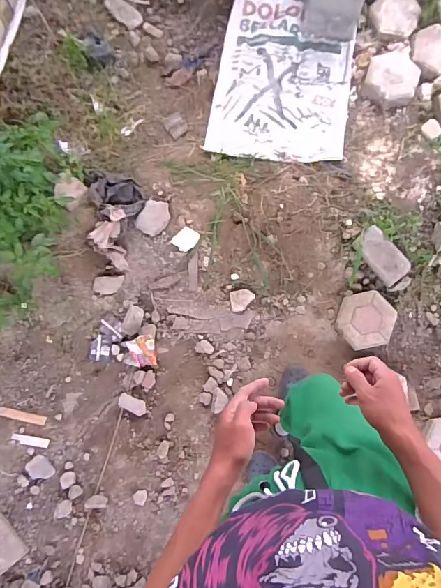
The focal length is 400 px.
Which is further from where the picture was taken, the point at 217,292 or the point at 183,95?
the point at 183,95

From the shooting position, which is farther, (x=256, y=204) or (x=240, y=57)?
(x=240, y=57)

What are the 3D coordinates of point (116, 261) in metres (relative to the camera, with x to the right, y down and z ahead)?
(-0.370, -0.104, 1.523)

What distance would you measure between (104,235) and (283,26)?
1106 mm

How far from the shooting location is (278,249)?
1.519 metres

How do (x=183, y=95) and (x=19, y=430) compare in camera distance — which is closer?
(x=19, y=430)

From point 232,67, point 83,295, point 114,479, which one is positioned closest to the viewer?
point 114,479

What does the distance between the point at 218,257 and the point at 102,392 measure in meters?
0.659

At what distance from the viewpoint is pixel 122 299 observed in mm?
1512

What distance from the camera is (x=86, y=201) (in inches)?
60.56

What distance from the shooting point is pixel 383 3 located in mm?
1684

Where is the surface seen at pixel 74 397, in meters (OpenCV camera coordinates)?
(-0.528, 0.383, 1.464)

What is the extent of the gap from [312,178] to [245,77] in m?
0.477

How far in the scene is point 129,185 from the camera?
5.141 feet

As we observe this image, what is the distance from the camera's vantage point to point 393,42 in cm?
167.1

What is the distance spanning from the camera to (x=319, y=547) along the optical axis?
1.092ft

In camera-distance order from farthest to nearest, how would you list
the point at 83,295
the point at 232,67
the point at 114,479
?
the point at 232,67 > the point at 83,295 > the point at 114,479

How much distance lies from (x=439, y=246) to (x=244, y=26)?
1154 mm

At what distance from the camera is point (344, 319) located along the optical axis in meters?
1.416

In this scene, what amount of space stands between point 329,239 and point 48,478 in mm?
1299

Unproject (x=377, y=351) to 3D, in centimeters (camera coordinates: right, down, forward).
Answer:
(57.6, 21.3, 141.3)

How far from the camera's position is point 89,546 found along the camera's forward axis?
4.184 ft

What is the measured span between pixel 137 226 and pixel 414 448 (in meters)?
1.302
